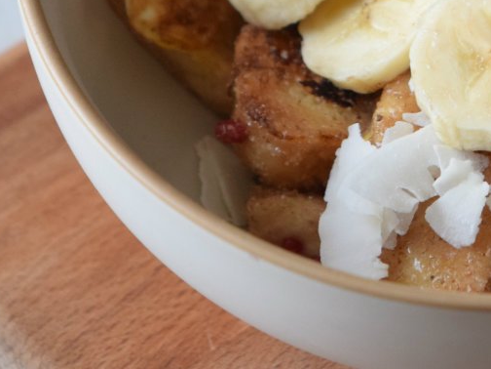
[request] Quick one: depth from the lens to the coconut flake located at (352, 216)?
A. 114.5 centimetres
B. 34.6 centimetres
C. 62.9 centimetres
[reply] B
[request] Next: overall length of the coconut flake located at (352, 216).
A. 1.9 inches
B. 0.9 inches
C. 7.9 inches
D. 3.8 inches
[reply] B
